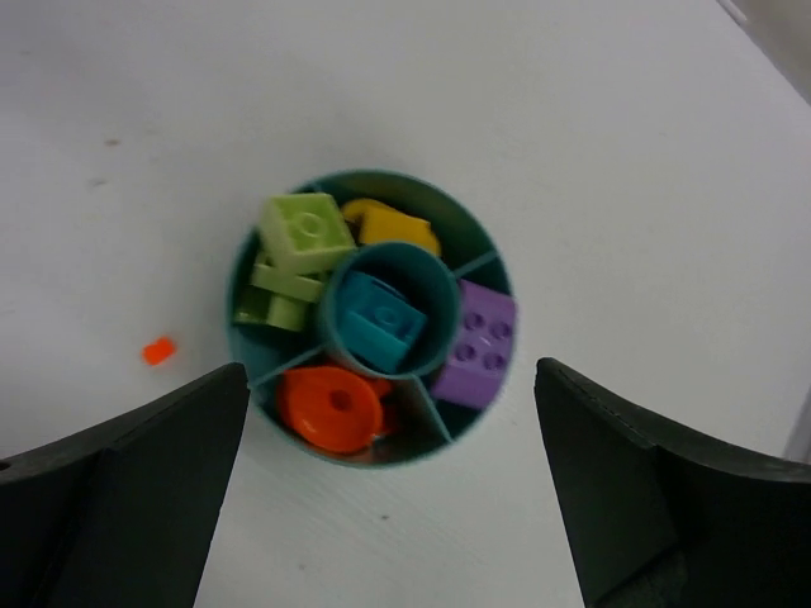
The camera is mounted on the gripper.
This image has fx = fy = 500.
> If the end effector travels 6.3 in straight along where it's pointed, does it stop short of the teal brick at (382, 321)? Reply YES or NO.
NO
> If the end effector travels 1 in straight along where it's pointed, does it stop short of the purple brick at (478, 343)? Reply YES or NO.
YES
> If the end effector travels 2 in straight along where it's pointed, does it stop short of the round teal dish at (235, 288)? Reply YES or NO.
YES
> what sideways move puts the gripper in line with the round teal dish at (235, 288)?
left 2.9 in
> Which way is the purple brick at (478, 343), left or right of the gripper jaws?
right
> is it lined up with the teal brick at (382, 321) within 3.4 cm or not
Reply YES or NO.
NO
